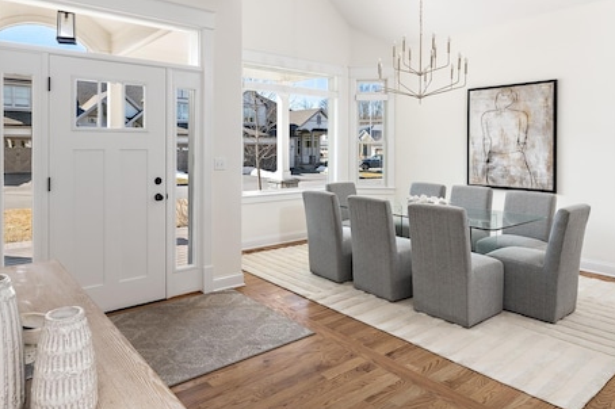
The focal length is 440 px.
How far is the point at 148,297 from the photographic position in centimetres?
365

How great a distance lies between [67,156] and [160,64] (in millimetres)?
1049

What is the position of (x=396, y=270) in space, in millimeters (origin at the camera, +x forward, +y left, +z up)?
(3830, -739, -545)

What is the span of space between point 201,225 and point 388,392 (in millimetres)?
2118

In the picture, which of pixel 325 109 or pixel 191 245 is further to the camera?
pixel 325 109

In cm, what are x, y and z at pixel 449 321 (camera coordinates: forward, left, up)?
(345, -105, -87)

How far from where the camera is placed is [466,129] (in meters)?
5.89

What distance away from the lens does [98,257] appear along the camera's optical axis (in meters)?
3.35

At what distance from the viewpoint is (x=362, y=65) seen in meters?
6.63

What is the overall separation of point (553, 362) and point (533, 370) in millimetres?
207

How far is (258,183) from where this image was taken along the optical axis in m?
6.15

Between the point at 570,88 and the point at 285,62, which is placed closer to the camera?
the point at 570,88

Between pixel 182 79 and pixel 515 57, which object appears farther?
pixel 515 57

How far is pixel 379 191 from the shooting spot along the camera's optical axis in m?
6.80

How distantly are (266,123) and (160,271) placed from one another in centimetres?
308

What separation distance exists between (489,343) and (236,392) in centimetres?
175

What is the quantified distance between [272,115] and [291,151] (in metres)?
0.59

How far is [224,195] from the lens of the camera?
13.1ft

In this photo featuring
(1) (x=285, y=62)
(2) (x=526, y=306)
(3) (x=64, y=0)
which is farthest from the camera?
(1) (x=285, y=62)

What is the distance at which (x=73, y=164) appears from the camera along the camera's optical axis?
3153 millimetres

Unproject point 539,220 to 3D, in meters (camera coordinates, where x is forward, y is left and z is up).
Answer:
(4.13, -2.08, -0.13)

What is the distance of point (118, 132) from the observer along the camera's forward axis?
11.0 ft

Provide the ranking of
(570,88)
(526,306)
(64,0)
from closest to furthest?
(64,0)
(526,306)
(570,88)
